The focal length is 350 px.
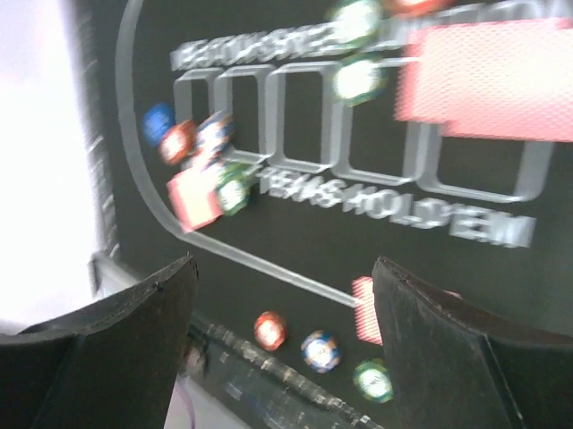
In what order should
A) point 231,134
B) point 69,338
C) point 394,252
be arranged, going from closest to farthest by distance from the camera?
point 69,338, point 394,252, point 231,134

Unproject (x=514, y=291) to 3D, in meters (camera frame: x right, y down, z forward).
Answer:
(0.164, 0.053, 0.251)

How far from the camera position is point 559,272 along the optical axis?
0.231 m

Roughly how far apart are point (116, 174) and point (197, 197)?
9.46 inches

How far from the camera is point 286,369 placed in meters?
0.451

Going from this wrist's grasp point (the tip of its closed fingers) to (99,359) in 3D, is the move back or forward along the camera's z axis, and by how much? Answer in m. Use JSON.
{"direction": "back", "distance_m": 0.077}

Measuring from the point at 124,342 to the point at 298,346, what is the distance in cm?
35.8

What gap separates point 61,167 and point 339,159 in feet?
2.020

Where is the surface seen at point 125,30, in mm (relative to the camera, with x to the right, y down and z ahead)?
(-230, -268, 497)

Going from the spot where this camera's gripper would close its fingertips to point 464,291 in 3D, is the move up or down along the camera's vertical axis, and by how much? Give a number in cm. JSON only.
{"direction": "down", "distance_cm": 3.8}

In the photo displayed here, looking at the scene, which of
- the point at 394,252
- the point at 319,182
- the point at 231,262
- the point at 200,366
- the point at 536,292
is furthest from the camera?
the point at 200,366

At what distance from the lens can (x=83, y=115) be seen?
0.656 meters

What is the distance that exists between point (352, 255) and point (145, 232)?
15.93 inches

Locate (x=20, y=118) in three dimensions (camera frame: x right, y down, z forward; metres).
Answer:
(-0.474, -0.178, 0.617)

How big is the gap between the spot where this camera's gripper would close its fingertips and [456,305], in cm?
7.3

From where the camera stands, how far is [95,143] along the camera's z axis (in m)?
0.649

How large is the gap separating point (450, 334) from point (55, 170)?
78.4 centimetres

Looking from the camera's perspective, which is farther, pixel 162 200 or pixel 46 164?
pixel 46 164

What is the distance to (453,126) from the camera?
0.251 meters

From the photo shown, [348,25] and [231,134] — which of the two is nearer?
[348,25]

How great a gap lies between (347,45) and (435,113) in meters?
0.088

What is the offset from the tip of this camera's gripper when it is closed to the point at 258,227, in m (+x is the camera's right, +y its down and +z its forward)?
(-0.032, -0.009, 0.262)

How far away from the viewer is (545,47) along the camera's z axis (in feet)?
0.684

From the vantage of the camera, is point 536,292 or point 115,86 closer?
point 536,292

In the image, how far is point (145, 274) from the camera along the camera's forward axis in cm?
63.9

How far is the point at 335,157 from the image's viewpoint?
0.322 meters

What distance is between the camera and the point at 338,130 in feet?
1.025
